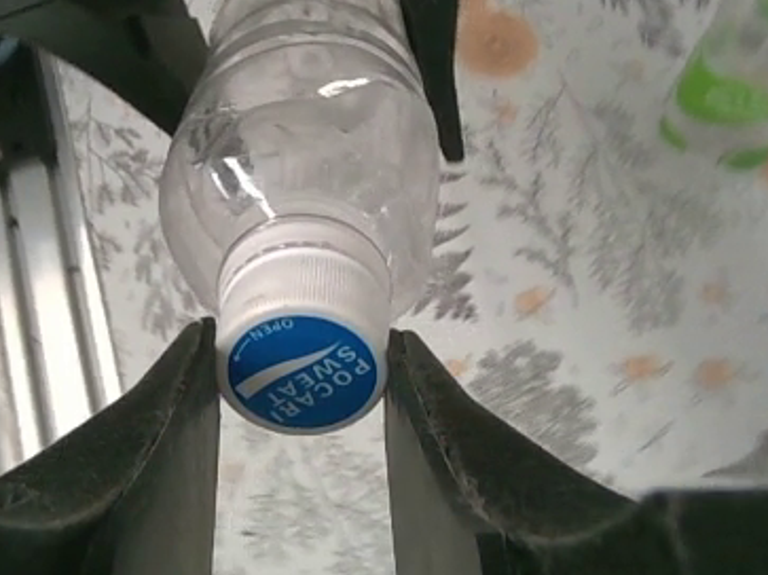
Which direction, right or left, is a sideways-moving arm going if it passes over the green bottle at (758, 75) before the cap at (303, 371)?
left
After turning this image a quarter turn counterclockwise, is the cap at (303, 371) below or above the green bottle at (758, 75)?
below
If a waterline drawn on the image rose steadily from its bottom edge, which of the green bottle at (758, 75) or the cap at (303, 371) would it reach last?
the green bottle
